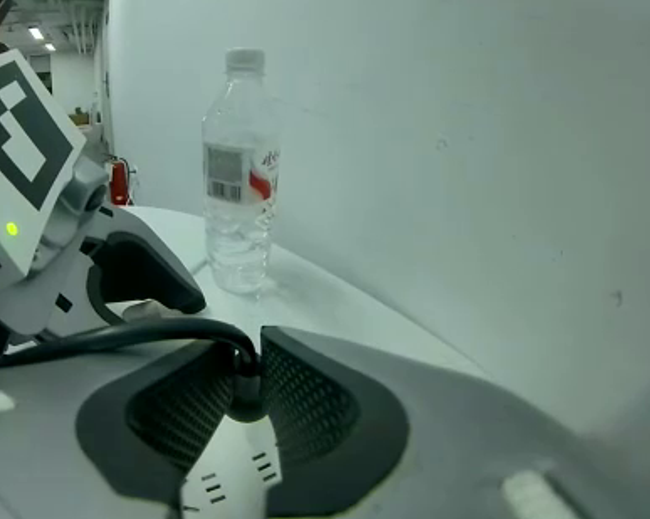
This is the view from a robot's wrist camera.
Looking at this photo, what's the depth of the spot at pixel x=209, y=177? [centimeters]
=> 17.8 centimeters
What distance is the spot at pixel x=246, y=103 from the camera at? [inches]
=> 6.0 inches
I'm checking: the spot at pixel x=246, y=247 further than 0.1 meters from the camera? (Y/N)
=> Y
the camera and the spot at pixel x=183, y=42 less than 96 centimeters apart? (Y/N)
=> Y
